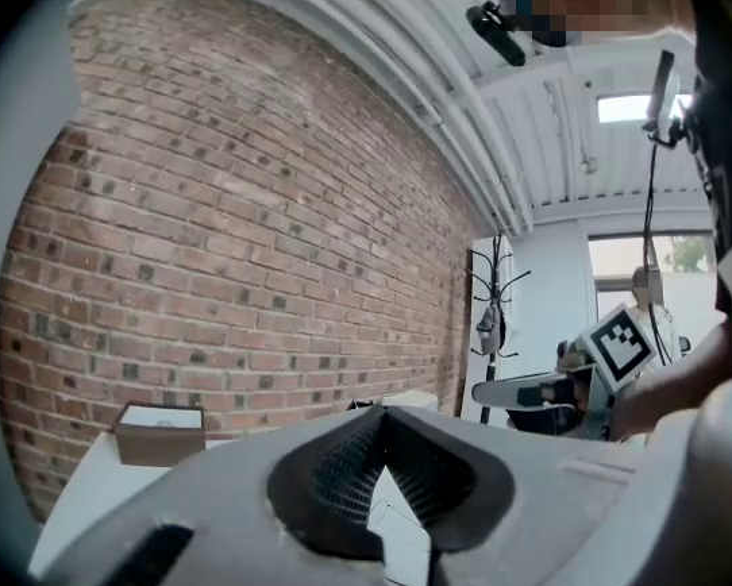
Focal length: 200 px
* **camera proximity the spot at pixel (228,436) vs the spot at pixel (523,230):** spot at pixel (228,436)
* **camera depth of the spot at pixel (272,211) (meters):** 0.58
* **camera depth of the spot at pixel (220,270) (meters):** 0.48
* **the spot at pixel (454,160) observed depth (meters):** 1.48
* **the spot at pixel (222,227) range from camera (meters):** 0.49
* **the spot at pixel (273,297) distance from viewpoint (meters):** 0.58
